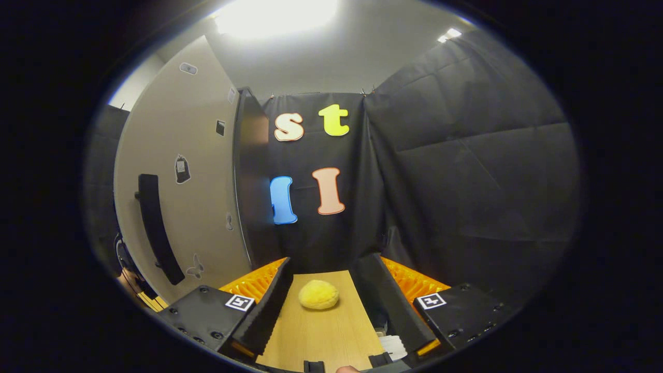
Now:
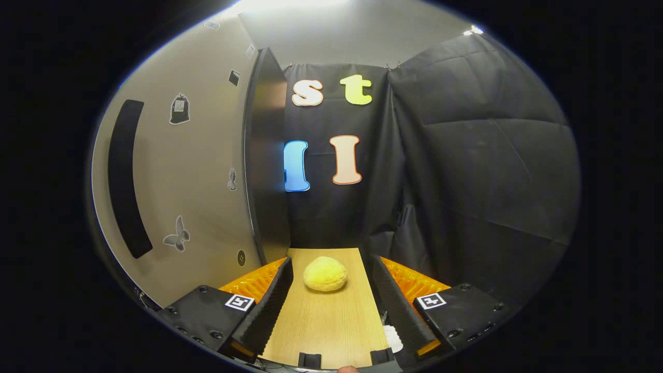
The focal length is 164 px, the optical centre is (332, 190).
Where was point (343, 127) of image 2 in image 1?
[324, 159]
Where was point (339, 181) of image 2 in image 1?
[323, 211]
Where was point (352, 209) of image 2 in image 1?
[339, 235]
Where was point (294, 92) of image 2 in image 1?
[276, 127]
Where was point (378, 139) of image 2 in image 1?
[357, 168]
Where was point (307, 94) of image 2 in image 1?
[289, 128]
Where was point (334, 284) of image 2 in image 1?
[327, 303]
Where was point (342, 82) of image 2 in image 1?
[320, 113]
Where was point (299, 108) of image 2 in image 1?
[281, 143]
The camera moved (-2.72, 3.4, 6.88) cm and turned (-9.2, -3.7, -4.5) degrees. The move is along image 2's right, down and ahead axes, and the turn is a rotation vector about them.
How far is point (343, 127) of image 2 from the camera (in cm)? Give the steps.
In image 1: (324, 159)
Lens distortion: too large to triangulate
Depth ≈ 82.6 cm
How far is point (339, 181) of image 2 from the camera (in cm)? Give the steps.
In image 1: (323, 211)
Lens distortion: small
With the camera's turn undone = (323, 211) rotated by (9.2, 3.7, 4.5) degrees = (333, 184)
Parallax in x = 333 - 339 = -6 px, too small to triangulate
Depth ≈ 86.1 cm
